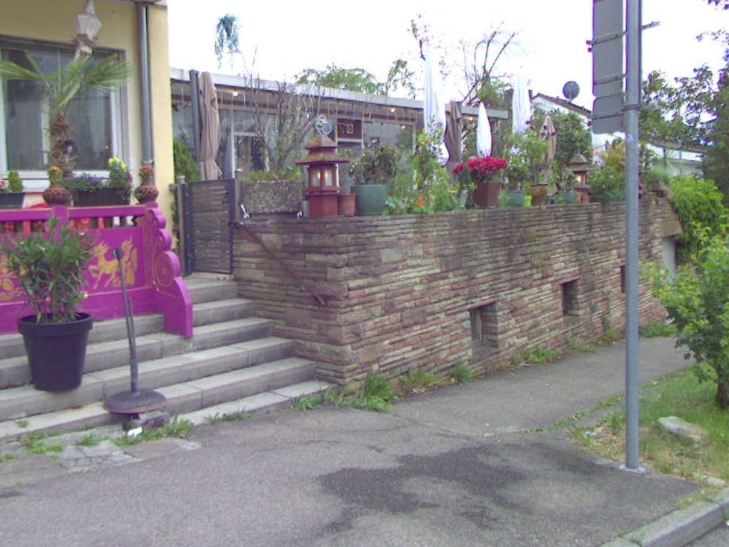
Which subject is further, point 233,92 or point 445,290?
point 233,92

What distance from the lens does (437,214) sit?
331 inches

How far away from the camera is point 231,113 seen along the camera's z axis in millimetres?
14705

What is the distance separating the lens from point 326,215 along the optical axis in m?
7.01

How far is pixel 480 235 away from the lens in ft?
30.4

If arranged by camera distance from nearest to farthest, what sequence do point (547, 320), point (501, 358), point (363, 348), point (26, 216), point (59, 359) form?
1. point (59, 359)
2. point (26, 216)
3. point (363, 348)
4. point (501, 358)
5. point (547, 320)

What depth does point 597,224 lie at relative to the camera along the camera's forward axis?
12.8 meters

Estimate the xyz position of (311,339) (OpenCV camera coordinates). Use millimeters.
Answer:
(-520, 616, 7133)

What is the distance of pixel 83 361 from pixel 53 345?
2.04ft

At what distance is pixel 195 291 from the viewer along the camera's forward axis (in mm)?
7388

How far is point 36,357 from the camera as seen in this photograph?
5296mm

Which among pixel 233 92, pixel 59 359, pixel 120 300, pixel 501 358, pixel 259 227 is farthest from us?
pixel 233 92

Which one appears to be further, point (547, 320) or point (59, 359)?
point (547, 320)

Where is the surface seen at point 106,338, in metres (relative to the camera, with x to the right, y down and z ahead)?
(-2.28, 0.56, 6.32)

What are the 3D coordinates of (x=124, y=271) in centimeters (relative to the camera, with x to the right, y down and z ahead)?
(-185, -1, 552)

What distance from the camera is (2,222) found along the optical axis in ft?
19.8

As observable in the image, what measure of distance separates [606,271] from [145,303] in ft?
28.1

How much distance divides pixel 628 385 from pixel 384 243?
330cm

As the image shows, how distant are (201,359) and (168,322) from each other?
64cm

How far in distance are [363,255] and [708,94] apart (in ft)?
20.1

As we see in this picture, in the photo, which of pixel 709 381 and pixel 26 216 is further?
pixel 709 381

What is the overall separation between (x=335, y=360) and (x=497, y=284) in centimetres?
328

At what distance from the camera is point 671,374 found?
9696mm
